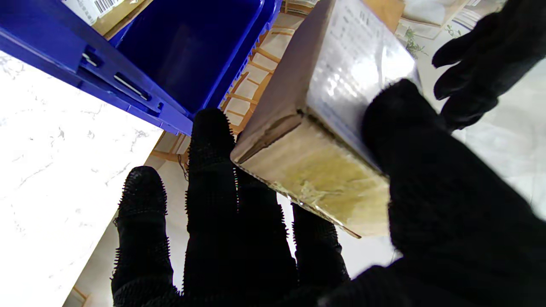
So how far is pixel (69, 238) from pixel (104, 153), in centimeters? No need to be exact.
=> The segment joining pixel (69, 238) and pixel (104, 153) has a length of 15 cm.
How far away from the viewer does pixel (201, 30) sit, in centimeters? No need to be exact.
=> From the viewpoint of this photo, pixel (201, 30) is 28 cm away.
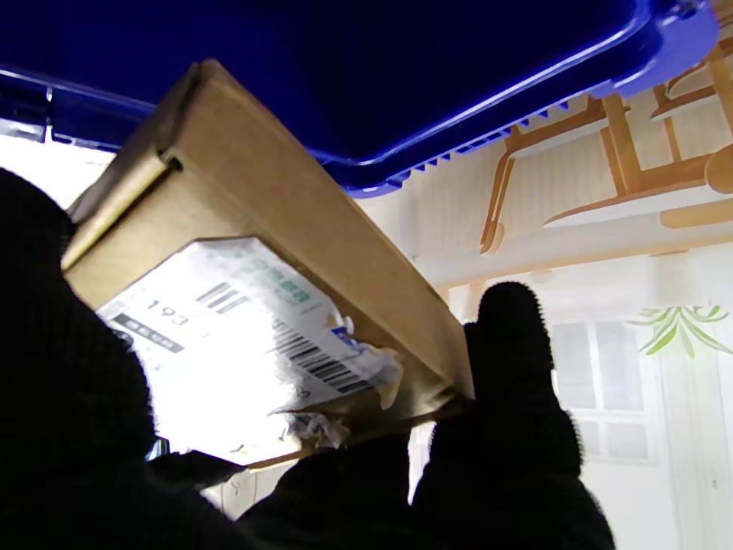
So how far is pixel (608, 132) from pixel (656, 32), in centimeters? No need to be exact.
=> The segment joining pixel (608, 132) and pixel (656, 32) has a length of 41 cm.
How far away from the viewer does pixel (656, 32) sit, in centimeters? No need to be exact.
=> From the viewpoint of this photo, pixel (656, 32) is 15 cm away.
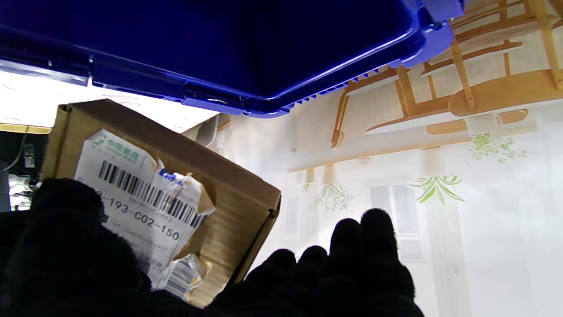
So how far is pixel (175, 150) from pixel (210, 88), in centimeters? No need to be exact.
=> The segment joining pixel (175, 150) and pixel (210, 88) has a length of 14 cm.
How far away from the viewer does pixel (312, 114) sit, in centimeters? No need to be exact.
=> From the viewpoint of this photo, pixel (312, 114) is 66 cm away.
